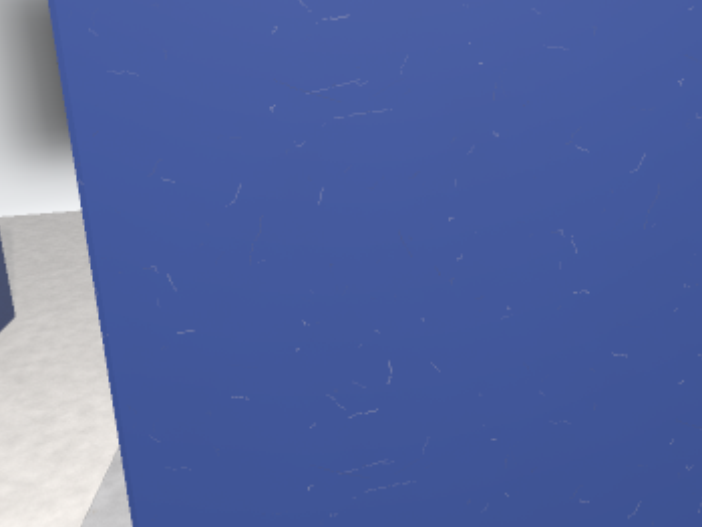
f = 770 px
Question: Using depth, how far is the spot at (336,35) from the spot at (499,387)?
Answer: 5.5 inches.

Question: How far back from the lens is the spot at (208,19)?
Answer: 9.5 inches.

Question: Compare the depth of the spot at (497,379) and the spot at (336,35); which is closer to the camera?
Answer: The spot at (336,35).

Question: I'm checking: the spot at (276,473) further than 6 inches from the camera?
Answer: Yes.

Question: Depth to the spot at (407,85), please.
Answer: 9.8 inches.

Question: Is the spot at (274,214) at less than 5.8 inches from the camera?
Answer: No.

